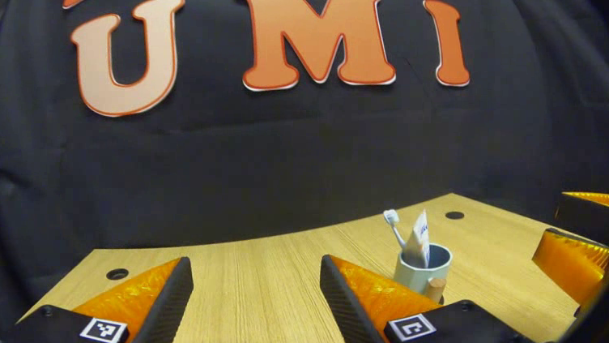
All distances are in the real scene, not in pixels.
(1) How far do you reckon point (317, 324) is from point (75, 167)?
Solution: 69.7 centimeters
(2) How far do you reckon point (308, 104) is from point (54, 268)?
Solution: 101.5 centimeters
(3) How far do you reckon point (227, 162) is from point (333, 263)?
Solution: 48.3 centimeters
(4) What distance separates point (54, 268) from the camera?
Solution: 50.6 centimeters
(5) Camera distance of point (308, 104)?
Solution: 58.5 centimeters
(6) From the camera, how far is point (333, 263)?
Solution: 14.0 centimeters
